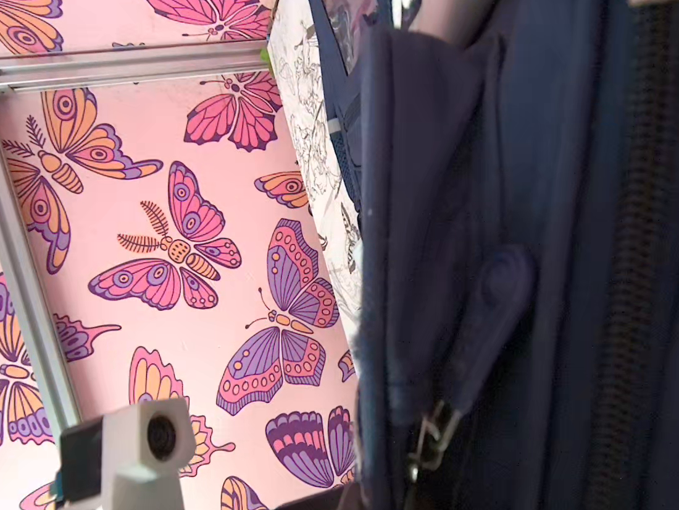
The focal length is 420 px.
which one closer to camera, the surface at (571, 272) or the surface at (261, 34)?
The surface at (571, 272), it seems.
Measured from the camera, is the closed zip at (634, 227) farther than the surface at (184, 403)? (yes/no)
No
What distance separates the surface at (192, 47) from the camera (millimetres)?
I'd say 669mm.
